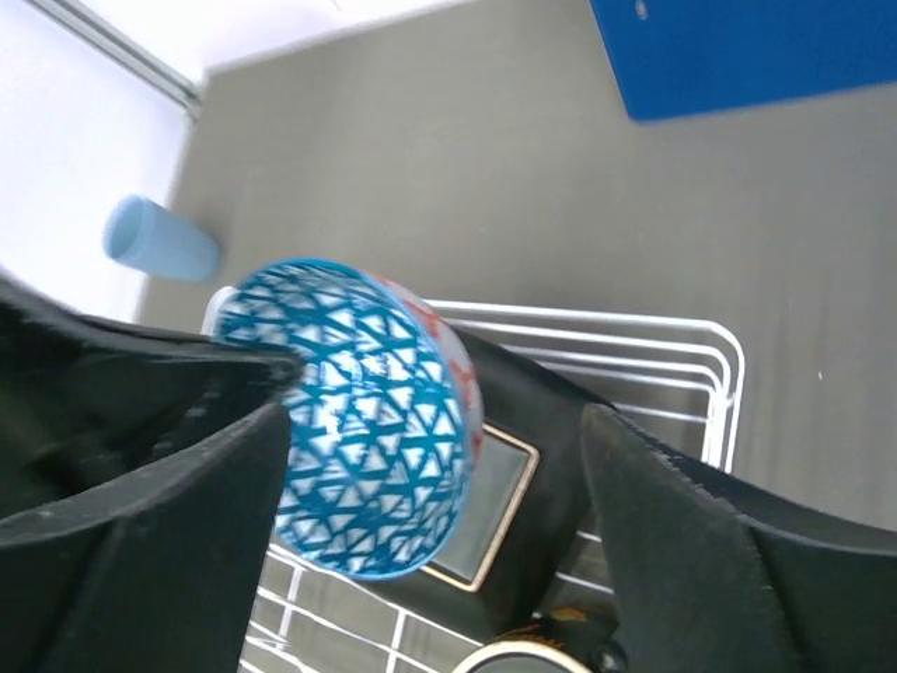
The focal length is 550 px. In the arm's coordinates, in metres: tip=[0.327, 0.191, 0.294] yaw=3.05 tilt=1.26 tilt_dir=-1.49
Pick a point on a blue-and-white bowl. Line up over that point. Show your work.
Blue-and-white bowl: at (379, 476)
Where the gripper would land: (632, 489)
Error right in the image ≈ -0.066 m
Error up in the image ≈ -0.006 m, ignoring height (the point only appears above the landing spot because of the viewpoint)
Image right, in the arm's axes = (cos(yaw), sin(yaw)) = (cos(3.05), sin(3.05)) = (-0.996, 0.091)
Image up, in the arm's axes = (-sin(yaw), cos(yaw)) = (-0.091, -0.996)
Move = error right × image right + error up × image up = -0.066 × (-0.996, 0.091) + (-0.006) × (-0.091, -0.996) = (0.066, 0.000) m
Target = tip + move = (0.327, 0.191) + (0.066, 0.000) = (0.393, 0.191) m
Distance to move = √(0.066² + 0.000²) = 0.066 m
Lined up before moving (within 0.02 m)? 0.066 ≥ 0.02, so no
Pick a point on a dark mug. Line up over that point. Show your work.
Dark mug: at (568, 641)
Where the gripper would land: (632, 489)
Error right in the image ≈ -0.019 m
Error up in the image ≈ -0.079 m
Image right, in the arm's axes = (cos(yaw), sin(yaw)) = (cos(3.05), sin(3.05)) = (-0.996, 0.091)
Image up, in the arm's axes = (-sin(yaw), cos(yaw)) = (-0.091, -0.996)
Move = error right × image right + error up × image up = -0.019 × (-0.996, 0.091) + (-0.079) × (-0.091, -0.996) = (0.026, 0.077) m
Target = tip + move = (0.327, 0.191) + (0.026, 0.077) = (0.353, 0.268) m
Distance to move = √(0.026² + 0.077²) = 0.081 m
Lined up before moving (within 0.02 m)? 0.081 ≥ 0.02, so no
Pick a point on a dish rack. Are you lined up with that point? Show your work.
Dish rack: at (670, 372)
Where the gripper would land: (632, 489)
Error right in the image ≈ 0.035 m
Error up in the image ≈ 0.079 m
Image right, in the arm's axes = (cos(yaw), sin(yaw)) = (cos(3.05), sin(3.05)) = (-0.996, 0.091)
Image up, in the arm's axes = (-sin(yaw), cos(yaw)) = (-0.091, -0.996)
Move = error right × image right + error up × image up = 0.035 × (-0.996, 0.091) + 0.079 × (-0.091, -0.996) = (-0.042, -0.075) m
Target = tip + move = (0.327, 0.191) + (-0.042, -0.075) = (0.285, 0.116) m
Distance to move = √((-0.042)² + (-0.075)²) = 0.086 m
Lined up (within 0.02 m)? 0.086 ≥ 0.02, so no
